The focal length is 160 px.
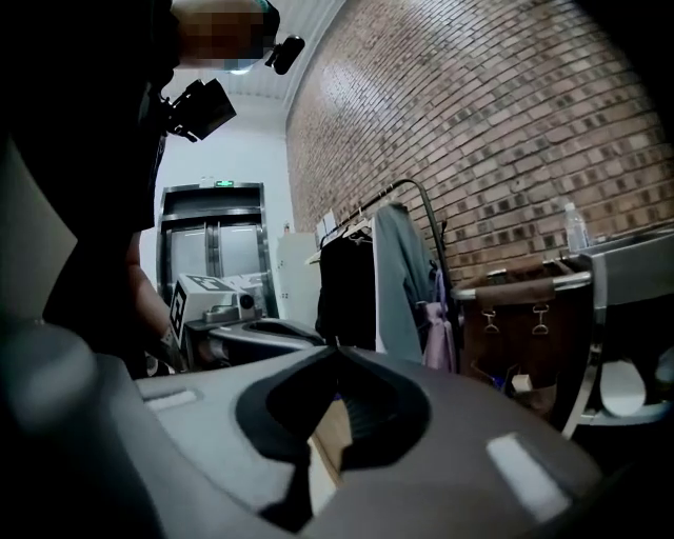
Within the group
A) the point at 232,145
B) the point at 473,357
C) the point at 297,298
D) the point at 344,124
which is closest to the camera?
the point at 473,357

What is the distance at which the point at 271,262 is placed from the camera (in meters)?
2.664

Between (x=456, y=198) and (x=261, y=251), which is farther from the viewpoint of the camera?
(x=261, y=251)

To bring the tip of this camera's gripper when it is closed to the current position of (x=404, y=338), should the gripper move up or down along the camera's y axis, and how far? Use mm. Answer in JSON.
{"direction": "down", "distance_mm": 151}

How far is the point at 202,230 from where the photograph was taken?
2.310m

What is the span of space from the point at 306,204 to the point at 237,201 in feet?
4.893

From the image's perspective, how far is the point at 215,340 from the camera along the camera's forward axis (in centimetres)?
12.4

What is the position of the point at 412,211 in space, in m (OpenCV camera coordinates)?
(0.419, -0.333, 0.840)

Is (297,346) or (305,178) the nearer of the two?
(297,346)

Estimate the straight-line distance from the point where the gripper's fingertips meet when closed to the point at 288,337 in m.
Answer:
0.043

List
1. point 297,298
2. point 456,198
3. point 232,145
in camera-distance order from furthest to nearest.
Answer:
point 232,145 → point 297,298 → point 456,198

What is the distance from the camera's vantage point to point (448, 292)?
50.5 centimetres

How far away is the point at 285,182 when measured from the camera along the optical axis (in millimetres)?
2920

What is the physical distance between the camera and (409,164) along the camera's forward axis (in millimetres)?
789

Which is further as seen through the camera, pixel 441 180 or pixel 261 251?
pixel 261 251

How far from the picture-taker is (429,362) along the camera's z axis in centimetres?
45.0

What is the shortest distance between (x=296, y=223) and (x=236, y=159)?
1898 mm

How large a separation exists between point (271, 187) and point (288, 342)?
3.378 m

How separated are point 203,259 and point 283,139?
10.192 ft

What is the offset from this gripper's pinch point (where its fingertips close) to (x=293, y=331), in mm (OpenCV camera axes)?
(-38, 8, 40)

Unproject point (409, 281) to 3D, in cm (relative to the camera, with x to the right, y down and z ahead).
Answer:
(24.1, 4.4, 52.4)

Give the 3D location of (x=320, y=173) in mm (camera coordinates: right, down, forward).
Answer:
(-225, -1158, 1750)

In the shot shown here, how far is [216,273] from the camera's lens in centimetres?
237.3

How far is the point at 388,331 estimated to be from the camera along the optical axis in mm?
467

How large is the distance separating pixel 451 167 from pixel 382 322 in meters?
0.777

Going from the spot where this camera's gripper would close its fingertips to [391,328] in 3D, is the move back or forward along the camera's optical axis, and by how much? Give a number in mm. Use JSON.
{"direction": "forward", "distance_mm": 353}

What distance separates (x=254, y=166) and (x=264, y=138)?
2.910ft
